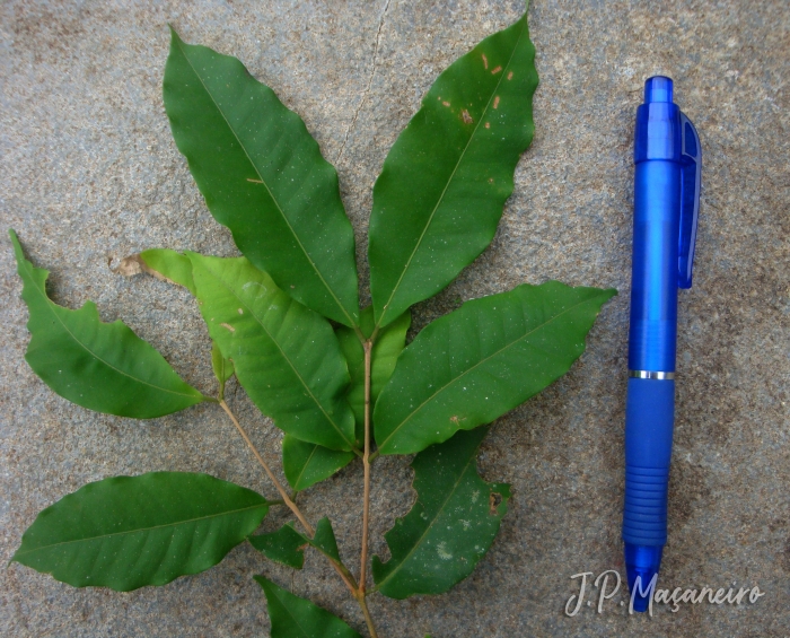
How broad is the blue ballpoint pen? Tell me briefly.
Roughly 0.4 in.
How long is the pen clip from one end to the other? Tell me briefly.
Around 1.8 in long.
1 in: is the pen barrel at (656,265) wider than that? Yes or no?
no
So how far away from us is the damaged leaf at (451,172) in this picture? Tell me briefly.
Close to 8.4 in.
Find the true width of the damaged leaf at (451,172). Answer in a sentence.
I'd estimate 1.3 in.
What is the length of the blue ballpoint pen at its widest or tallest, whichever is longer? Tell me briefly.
Around 5.5 in, longest side.
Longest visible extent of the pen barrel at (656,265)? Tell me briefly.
Estimated 2.2 in.
